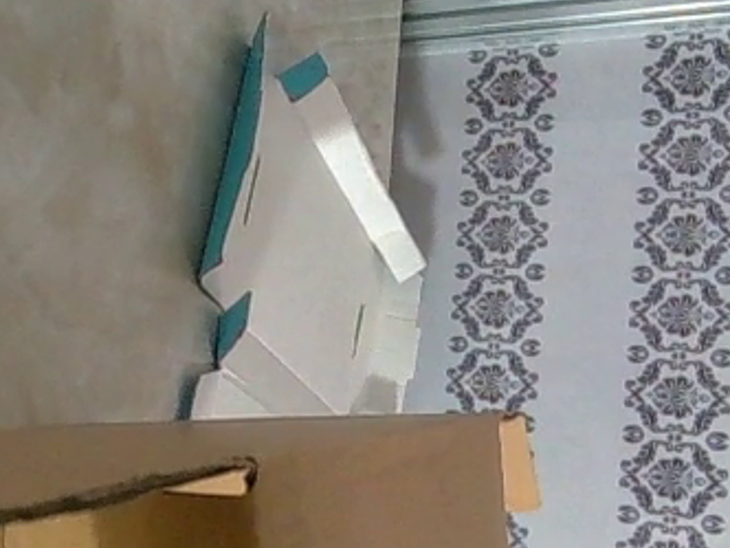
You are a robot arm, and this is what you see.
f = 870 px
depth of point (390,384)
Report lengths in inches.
24.5 in or so.

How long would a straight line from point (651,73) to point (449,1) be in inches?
6.5 in

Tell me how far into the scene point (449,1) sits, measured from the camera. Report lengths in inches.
Close to 28.8 in.

